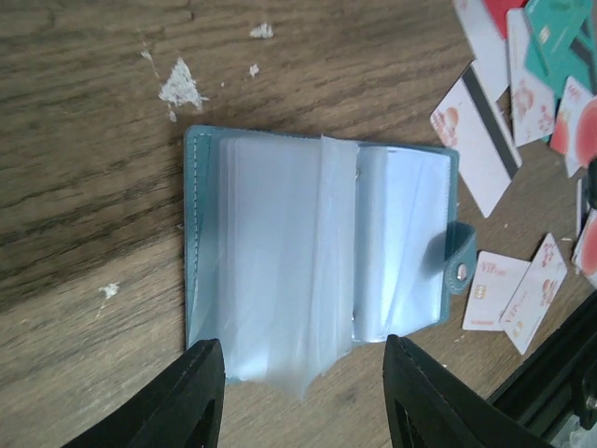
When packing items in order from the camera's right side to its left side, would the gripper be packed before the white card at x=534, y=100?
no

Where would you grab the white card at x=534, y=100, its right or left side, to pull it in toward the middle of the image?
left

